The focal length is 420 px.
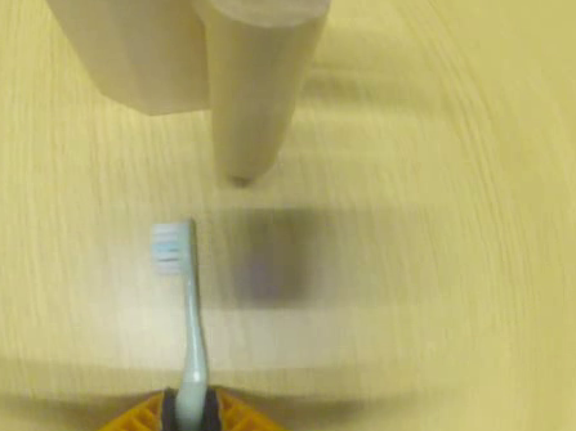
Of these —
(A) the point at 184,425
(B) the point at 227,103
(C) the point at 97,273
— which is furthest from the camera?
(C) the point at 97,273

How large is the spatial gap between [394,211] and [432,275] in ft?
0.117

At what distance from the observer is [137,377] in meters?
0.143

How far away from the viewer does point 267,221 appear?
0.540 feet

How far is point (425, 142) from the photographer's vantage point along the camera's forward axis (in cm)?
18.6

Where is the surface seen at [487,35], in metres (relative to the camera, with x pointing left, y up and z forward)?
(-0.130, 0.122, 0.212)

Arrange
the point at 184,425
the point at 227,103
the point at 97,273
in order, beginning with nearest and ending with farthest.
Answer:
the point at 227,103 < the point at 184,425 < the point at 97,273

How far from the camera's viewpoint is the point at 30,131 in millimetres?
153

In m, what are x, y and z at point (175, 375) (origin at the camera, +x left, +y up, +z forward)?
(0.041, -0.071, 0.146)

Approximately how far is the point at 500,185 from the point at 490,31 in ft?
0.378

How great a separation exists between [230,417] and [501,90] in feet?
0.733

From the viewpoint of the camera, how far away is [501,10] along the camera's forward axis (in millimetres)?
222

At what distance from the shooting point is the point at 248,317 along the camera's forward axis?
0.156m

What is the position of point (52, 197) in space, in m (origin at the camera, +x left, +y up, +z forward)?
(0.095, 0.009, 0.150)

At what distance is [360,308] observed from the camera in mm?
165

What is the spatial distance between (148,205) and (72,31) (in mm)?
81

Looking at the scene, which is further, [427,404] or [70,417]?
[427,404]

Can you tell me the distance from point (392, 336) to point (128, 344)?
0.353 ft

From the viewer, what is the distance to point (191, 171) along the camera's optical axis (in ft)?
0.534

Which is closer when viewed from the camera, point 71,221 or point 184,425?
point 184,425

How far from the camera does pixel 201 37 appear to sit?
4.58 inches

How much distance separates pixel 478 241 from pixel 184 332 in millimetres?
138

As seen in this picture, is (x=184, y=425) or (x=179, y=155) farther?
(x=179, y=155)
